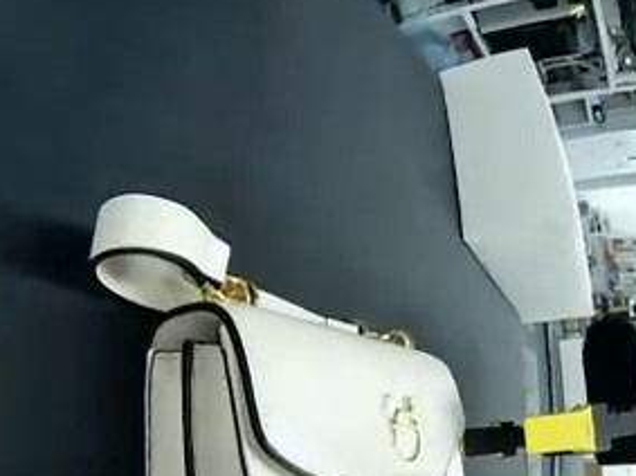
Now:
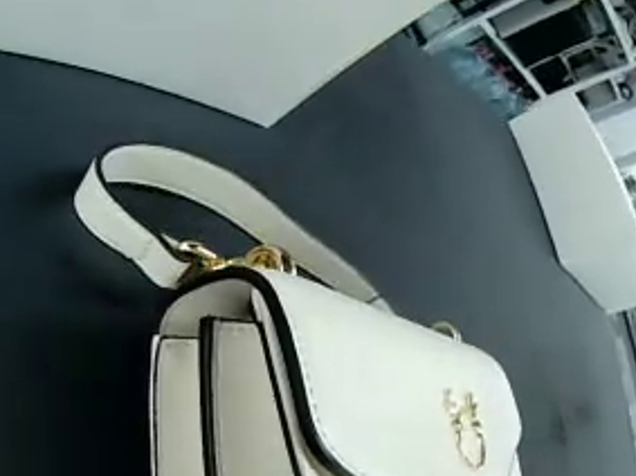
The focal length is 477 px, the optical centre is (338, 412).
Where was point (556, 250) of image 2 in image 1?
[461, 222]
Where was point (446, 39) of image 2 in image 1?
[423, 22]
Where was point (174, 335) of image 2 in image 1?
moved
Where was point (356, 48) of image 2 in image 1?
out of view
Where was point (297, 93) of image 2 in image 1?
out of view
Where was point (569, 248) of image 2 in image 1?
[480, 222]
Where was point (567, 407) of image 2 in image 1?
hidden
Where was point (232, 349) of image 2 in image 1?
moved
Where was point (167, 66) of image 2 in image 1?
out of view
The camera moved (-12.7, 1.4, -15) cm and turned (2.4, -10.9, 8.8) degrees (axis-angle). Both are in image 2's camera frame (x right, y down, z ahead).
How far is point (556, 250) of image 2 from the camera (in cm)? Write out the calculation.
Same point in image 1: (461, 222)
Lens distortion: too large to triangulate
Depth ≈ 68.3 cm
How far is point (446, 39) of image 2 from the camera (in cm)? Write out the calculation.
Same point in image 1: (423, 22)
Lens distortion: too large to triangulate
Depth ≈ 244.2 cm
